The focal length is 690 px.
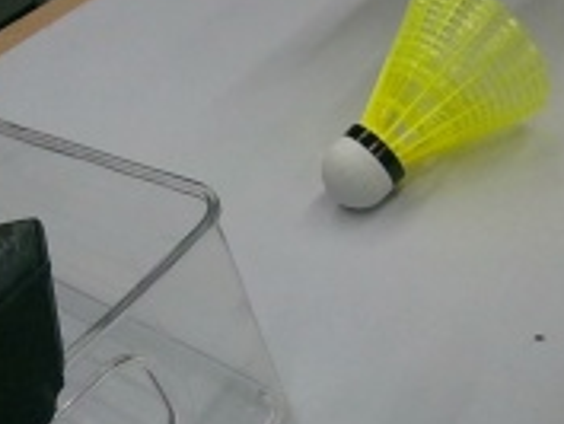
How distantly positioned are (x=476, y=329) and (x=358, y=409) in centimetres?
4.3

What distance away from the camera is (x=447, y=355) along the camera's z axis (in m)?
0.196

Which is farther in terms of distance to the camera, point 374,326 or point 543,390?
point 374,326

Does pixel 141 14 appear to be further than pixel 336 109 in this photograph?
Yes

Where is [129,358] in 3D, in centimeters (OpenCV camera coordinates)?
(-3.0, 2.9, 13.5)

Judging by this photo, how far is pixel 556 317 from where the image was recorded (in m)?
0.197

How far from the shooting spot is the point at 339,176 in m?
0.245

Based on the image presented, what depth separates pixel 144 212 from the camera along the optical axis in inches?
6.94

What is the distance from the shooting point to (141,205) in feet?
0.576

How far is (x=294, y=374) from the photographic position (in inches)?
8.06

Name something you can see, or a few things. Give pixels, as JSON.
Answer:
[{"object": "clear plastic container", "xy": [125, 218]}]

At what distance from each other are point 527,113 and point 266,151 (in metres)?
0.110

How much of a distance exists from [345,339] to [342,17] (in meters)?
0.230

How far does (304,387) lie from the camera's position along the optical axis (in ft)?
0.657

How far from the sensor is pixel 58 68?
426 mm

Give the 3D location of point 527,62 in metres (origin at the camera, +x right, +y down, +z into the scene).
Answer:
(0.087, -0.053, 0.247)

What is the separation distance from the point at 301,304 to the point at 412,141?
7.0cm

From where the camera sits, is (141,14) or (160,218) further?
(141,14)
